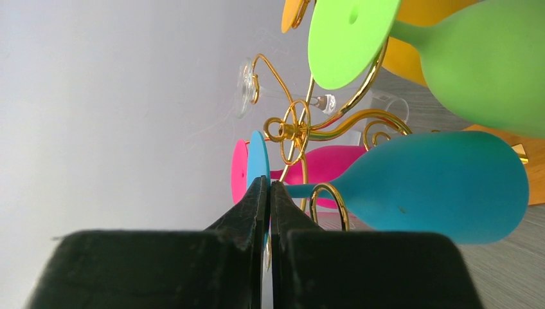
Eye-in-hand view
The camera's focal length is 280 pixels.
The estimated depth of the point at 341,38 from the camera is 14 cm.
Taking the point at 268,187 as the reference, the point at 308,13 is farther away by 50 cm.
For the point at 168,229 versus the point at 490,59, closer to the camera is the point at 490,59.
